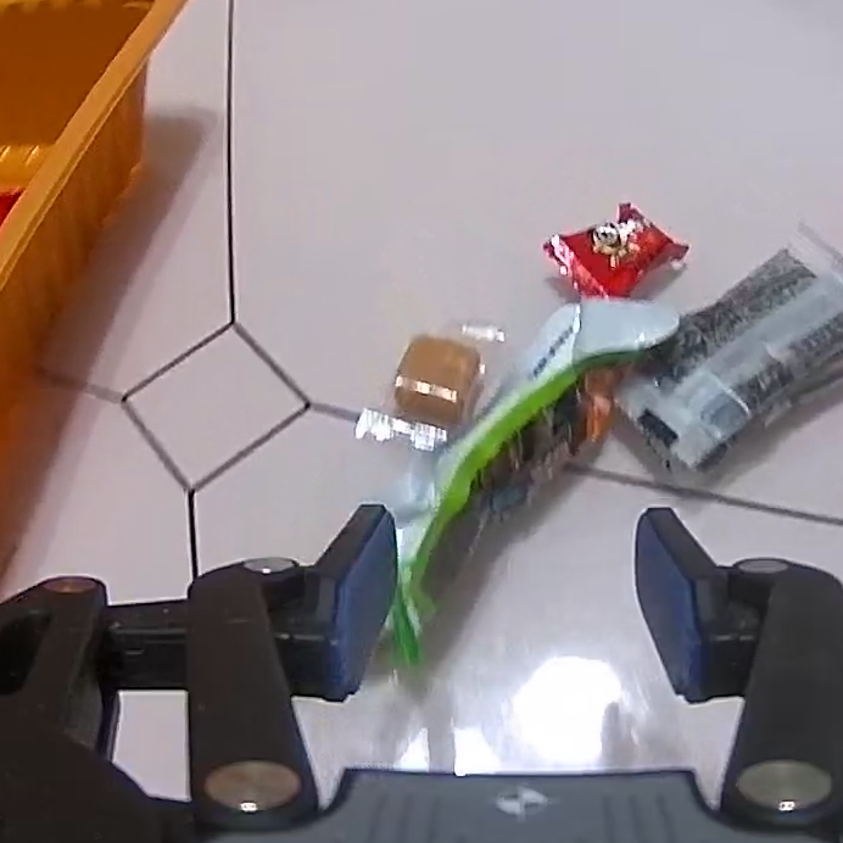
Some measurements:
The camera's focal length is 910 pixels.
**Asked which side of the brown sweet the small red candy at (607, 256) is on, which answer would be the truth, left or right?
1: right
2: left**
1

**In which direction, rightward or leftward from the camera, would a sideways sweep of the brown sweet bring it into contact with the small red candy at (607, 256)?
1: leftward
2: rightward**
2

